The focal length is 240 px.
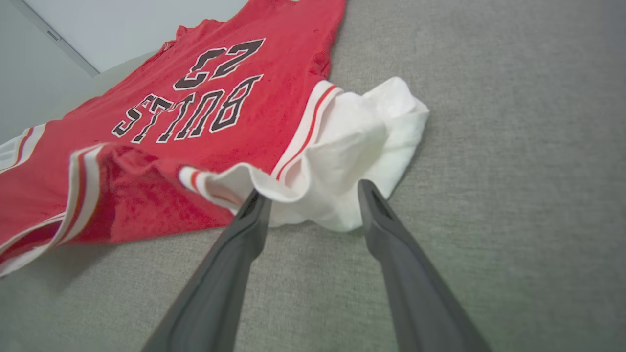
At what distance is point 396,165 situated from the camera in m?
0.125

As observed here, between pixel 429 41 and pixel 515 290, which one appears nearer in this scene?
pixel 515 290

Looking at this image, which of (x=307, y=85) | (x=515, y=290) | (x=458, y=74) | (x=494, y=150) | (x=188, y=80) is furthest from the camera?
(x=188, y=80)

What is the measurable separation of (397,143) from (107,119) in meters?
0.318

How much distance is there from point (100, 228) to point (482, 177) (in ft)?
0.809

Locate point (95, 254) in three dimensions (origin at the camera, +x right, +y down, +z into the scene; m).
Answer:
(-0.164, 0.061, 0.173)

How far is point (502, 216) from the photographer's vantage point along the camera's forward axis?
0.104 m

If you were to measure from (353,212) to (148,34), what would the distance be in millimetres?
844

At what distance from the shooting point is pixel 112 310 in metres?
0.145

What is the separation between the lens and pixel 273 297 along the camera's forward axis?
0.118m

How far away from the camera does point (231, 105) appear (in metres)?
0.204

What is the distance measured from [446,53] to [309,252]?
0.547 feet

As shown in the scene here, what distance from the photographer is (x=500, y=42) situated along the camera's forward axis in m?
0.161

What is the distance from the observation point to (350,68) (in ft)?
0.616

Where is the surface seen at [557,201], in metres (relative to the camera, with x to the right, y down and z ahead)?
(0.109, 0.012, 0.100)

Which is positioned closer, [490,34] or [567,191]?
[567,191]

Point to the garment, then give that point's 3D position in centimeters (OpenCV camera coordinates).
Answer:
(195, 97), at (-11.6, -7.6, 23.6)

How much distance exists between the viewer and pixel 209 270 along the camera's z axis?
66 mm
